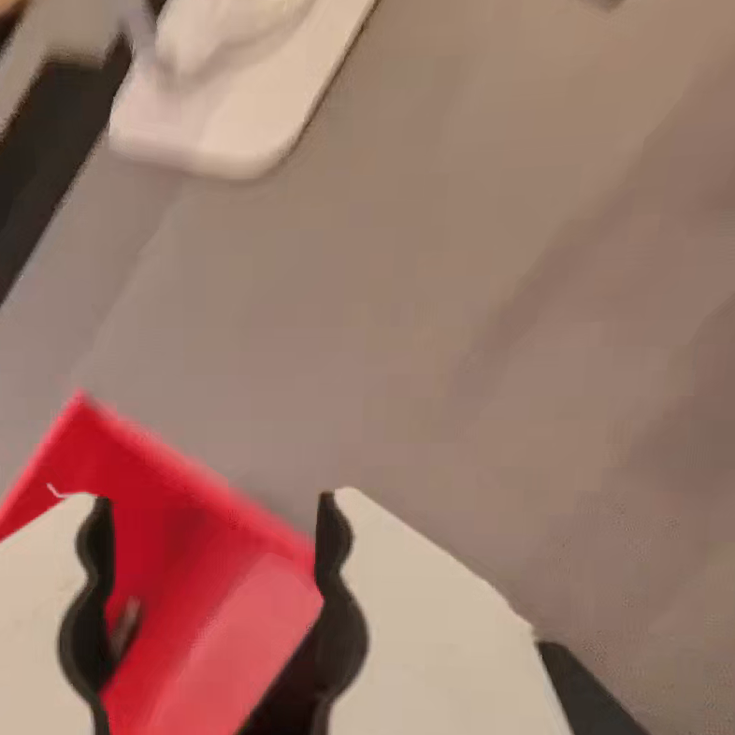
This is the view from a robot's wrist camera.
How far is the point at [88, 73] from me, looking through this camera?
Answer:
The point at [88, 73] sits 60.2 centimeters from the camera.
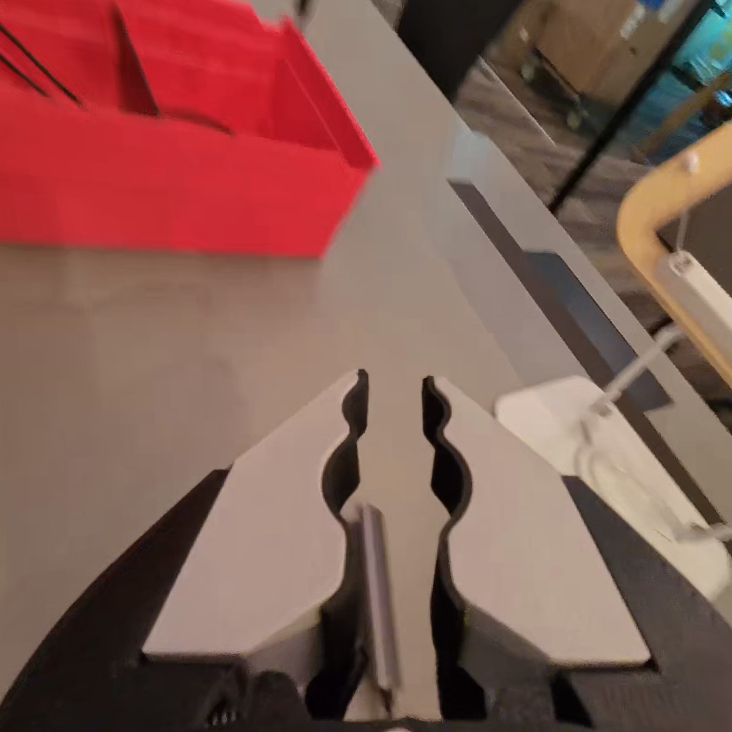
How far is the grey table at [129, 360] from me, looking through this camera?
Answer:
The grey table at [129, 360] sits 32.6 centimeters from the camera.
